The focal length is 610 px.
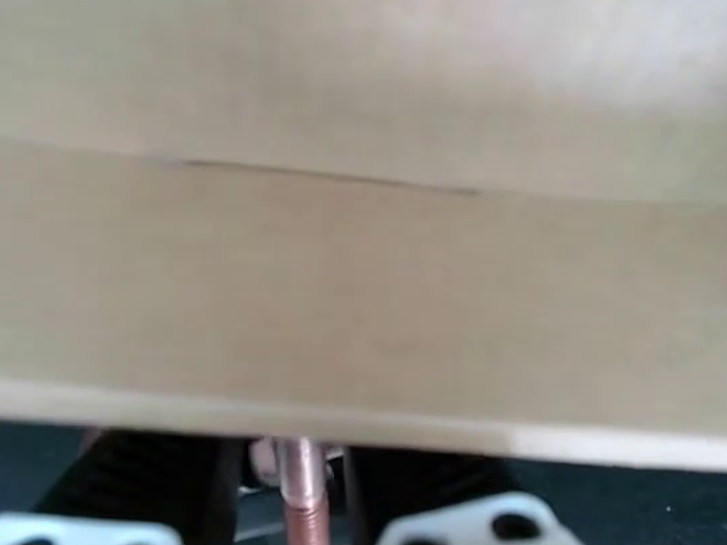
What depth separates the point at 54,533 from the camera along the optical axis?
0.070 metres

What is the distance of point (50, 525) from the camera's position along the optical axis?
72mm

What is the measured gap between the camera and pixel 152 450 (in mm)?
88

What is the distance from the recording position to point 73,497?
79mm

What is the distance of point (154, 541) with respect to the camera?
0.231 ft
